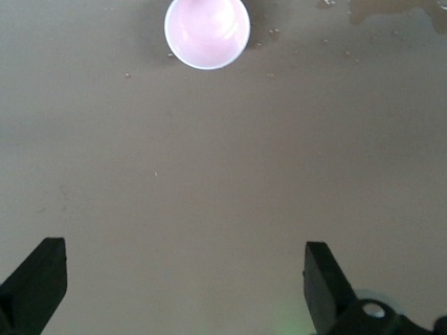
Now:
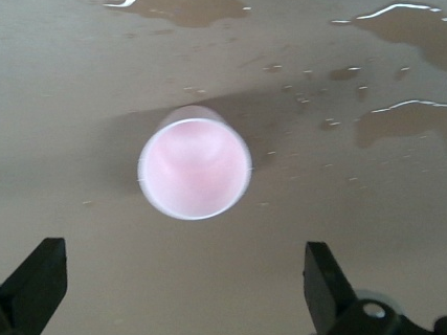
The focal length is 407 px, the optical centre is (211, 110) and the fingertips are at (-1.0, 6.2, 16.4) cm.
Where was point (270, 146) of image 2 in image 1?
[274, 24]
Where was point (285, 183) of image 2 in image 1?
[287, 57]
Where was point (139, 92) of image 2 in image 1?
out of view
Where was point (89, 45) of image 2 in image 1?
out of view
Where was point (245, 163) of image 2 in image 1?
[252, 37]
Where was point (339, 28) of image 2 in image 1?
out of view
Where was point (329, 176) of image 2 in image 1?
[325, 50]
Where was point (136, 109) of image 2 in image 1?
out of view
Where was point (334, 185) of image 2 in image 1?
[330, 59]
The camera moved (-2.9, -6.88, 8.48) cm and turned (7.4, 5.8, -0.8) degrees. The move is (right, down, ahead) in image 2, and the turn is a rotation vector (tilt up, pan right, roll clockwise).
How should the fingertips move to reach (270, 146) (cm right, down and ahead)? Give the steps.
Match in image 1: (274, 24)
Lens distortion: small
With the camera's turn undone = (274, 24) rotated by (-7.4, -5.8, 0.8) degrees = (232, 79)
Disparity in y = 79 - 146 = -67 px
Pixels from centre = 79 - 110 = -31 px
Depth = (focal length · move down - pixels from centre · move ahead) / disparity = (407 · (-6.88) - (-31) · 8.48) / (-67) = (-2800.16 - (-262.88)) / (-67) = -2537.28 / (-67) = 37.9 cm
Right of the camera = (x - centre x) · depth / focal length = (270 - 211) · 37.9 / 407 = 5.5 cm
Down from the camera = (y - centre y) · depth / focal length = (146 - 110) · 37.9 / 407 = 3.4 cm
Offset = (right, down, depth) - fingertips = (5.5, 3.4, 37.9) - (-1.0, 6.2, 16.4) = (6.5, -2.8, 21.5) cm
Between the fingers? no
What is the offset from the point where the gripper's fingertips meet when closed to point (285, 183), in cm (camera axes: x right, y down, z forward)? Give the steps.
Match in image 1: (287, 57)
Lens distortion: small
With the camera's turn undone = (287, 57) rotated by (-7.4, -5.8, 0.8) degrees = (245, 111)
Disparity in y = 111 - 183 = -72 px
Pixels from centre = 111 - 110 = 1 px
Depth = (focal length · move down - pixels from centre · move ahead) / disparity = (407 · (-6.88) - 1 · 8.48) / (-72) = (-2800.16 - 8.48) / (-72) = -2808.64 / (-72) = 39.0 cm
Right of the camera = (x - centre x) · depth / focal length = (285 - 211) · 39.0 / 407 = 7.1 cm
Down from the camera = (y - centre y) · depth / focal length = (183 - 110) · 39.0 / 407 = 7.0 cm
Offset = (right, down, depth) - fingertips = (7.1, 7.0, 39.0) - (-1.0, 6.2, 16.4) = (8.1, 0.8, 22.6) cm
Between the fingers? no
